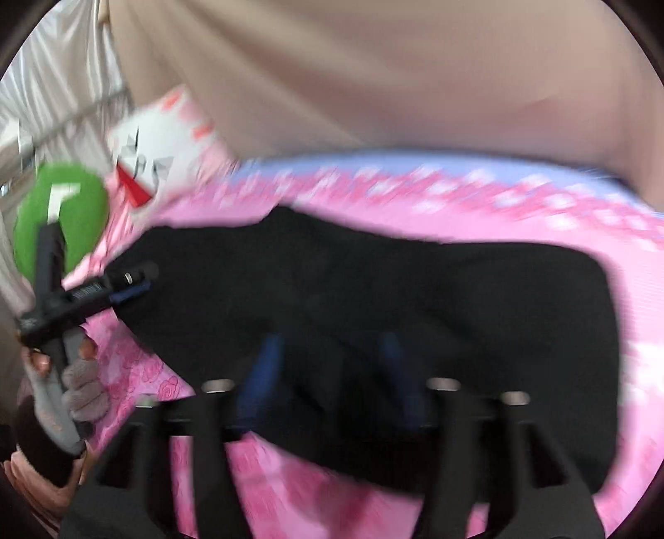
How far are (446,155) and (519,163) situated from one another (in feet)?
0.452

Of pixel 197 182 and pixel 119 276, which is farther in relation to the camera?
pixel 197 182

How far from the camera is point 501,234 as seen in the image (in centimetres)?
23.2

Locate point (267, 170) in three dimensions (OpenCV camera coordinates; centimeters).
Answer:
(-14.4, -23.6, 56.0)

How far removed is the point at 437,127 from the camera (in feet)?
1.119

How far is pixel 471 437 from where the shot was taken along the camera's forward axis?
0.051 m

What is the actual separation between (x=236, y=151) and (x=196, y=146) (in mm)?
118

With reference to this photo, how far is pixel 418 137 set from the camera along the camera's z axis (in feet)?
1.250

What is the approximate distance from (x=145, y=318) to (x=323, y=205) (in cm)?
27.7

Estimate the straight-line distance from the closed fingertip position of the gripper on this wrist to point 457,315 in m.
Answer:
0.101

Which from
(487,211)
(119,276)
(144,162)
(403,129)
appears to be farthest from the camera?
(144,162)

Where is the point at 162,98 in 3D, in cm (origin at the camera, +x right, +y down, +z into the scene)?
(-46.8, -48.5, 47.5)

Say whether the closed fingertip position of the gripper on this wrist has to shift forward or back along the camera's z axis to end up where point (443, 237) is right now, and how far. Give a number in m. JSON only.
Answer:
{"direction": "forward", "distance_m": 0.123}

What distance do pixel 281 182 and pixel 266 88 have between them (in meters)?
0.208

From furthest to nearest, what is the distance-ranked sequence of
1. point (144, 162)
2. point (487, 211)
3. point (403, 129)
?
point (144, 162) → point (403, 129) → point (487, 211)

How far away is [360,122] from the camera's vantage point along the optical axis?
0.405 metres

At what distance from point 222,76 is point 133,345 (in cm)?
54.4

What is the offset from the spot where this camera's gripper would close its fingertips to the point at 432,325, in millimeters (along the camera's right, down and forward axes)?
(74, 4, 42)

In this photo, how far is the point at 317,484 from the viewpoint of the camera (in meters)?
0.111

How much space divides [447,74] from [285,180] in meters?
0.351

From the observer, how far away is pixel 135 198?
0.529 meters

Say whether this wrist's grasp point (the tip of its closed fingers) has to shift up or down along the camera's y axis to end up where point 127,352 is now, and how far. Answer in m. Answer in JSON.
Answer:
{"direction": "down", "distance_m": 0.063}

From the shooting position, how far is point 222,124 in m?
0.546

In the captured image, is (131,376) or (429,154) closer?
(131,376)

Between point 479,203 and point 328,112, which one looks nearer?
point 479,203

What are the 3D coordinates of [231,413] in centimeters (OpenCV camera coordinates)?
(-3.1, 4.6, 6.7)

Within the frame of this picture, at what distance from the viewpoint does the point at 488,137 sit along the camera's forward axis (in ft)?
1.021
